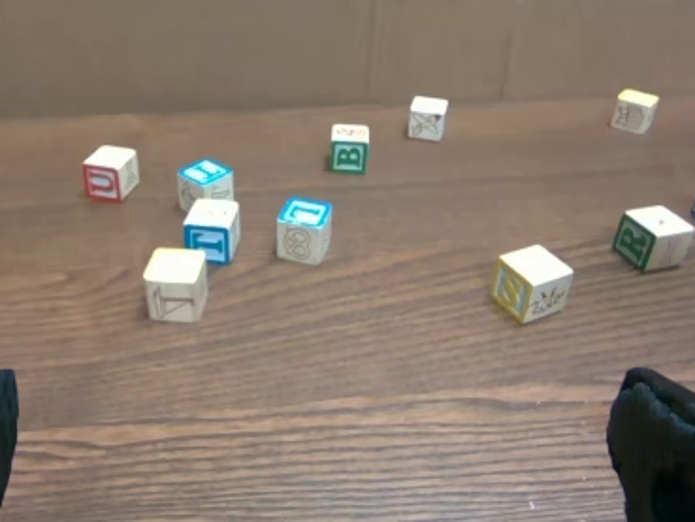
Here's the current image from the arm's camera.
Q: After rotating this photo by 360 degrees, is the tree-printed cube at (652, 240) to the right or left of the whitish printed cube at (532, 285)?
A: right
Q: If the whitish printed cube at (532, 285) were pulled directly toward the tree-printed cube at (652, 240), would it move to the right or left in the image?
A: right
